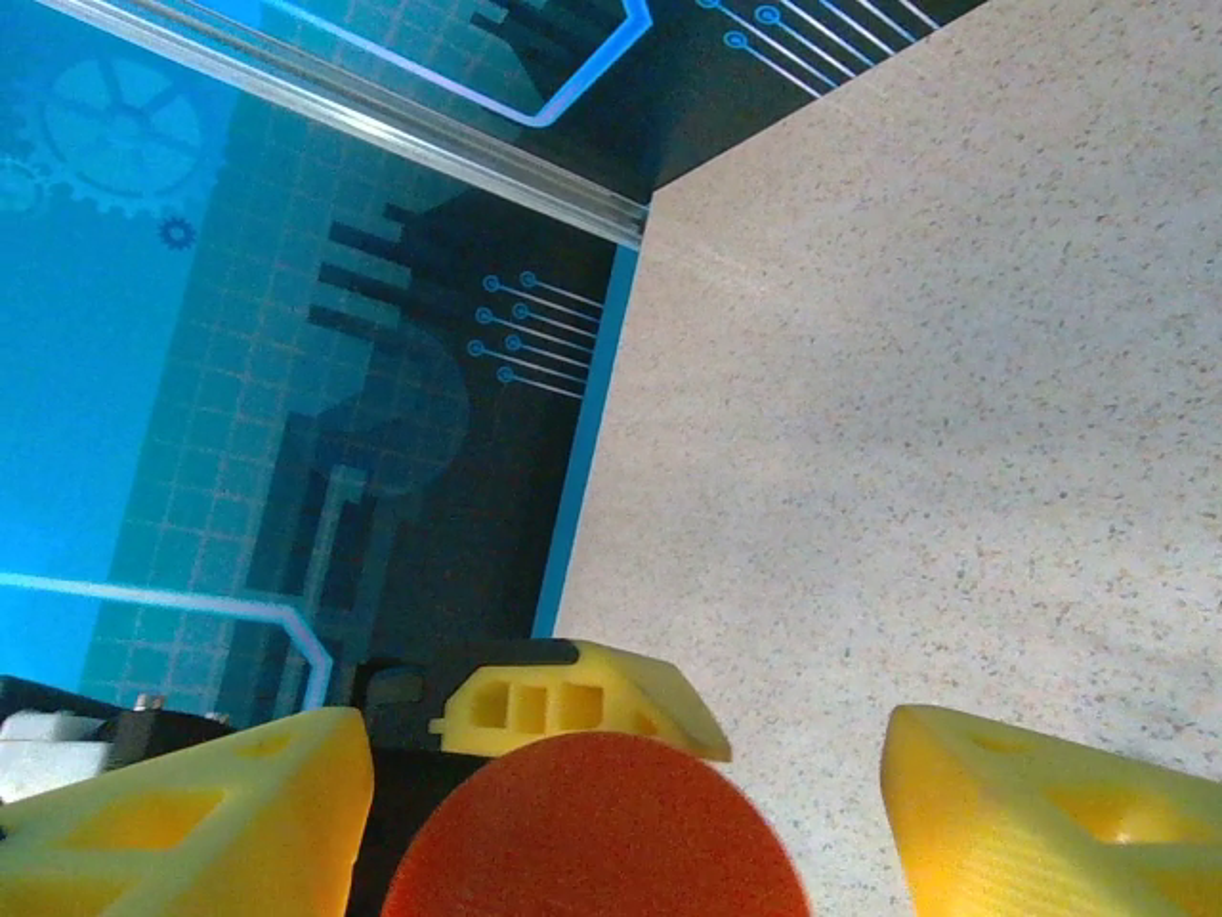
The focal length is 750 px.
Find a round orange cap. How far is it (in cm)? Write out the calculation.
Position in the image: (596, 841)
Edge pixels: (424, 825), (768, 825)
Apparent size = 768 − 424 = 344 px
True size ≈ 4.0 cm
Depth = focal length × true size ÷ apparent size = 750 × 4.0 ÷ 344 = 8.7 cm
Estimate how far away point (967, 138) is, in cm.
44.2
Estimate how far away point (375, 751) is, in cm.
18.4
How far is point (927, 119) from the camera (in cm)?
47.5
